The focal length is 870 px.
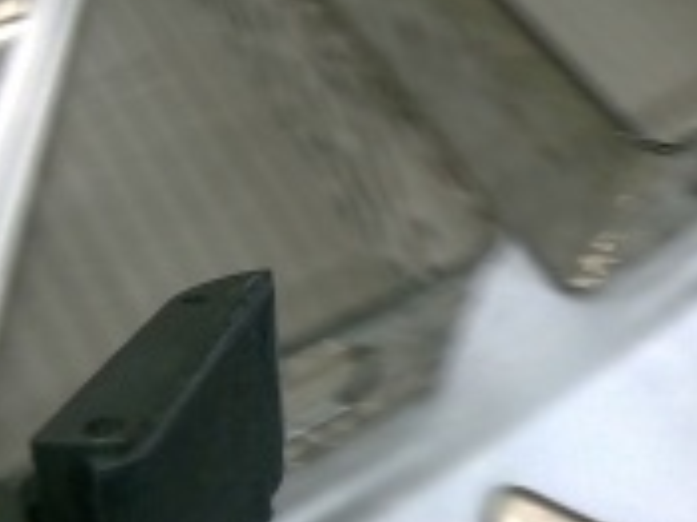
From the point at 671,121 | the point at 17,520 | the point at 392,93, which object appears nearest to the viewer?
the point at 17,520

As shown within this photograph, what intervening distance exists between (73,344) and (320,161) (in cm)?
9.0

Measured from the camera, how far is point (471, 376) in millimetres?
248

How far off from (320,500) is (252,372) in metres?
0.145

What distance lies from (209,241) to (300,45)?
6.3cm

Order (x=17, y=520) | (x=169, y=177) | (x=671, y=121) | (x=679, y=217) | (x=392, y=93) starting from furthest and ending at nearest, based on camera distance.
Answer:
(x=671, y=121) → (x=169, y=177) → (x=679, y=217) → (x=392, y=93) → (x=17, y=520)

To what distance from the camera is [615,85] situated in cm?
30.6

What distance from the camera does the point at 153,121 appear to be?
0.940 ft

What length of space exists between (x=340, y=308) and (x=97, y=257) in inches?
2.76

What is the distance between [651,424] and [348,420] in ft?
0.296

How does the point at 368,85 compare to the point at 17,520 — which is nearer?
the point at 17,520

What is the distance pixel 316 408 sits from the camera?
0.200m

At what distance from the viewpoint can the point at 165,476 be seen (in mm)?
73

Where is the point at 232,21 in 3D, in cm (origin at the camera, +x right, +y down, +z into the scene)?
(-3.7, -7.9, 29.8)

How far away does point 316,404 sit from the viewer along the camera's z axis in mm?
199

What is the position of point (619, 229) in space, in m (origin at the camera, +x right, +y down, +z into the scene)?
(0.075, -0.009, 0.231)

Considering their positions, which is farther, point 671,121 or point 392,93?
point 671,121

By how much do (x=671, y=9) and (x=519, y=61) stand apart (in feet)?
0.465

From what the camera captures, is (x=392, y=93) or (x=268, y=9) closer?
(x=392, y=93)

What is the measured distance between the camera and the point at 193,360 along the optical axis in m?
0.083

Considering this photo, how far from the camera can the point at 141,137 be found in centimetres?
28.3

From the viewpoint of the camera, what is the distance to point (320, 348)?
17.2cm

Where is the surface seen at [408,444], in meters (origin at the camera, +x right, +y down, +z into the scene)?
(0.017, 0.050, 0.237)
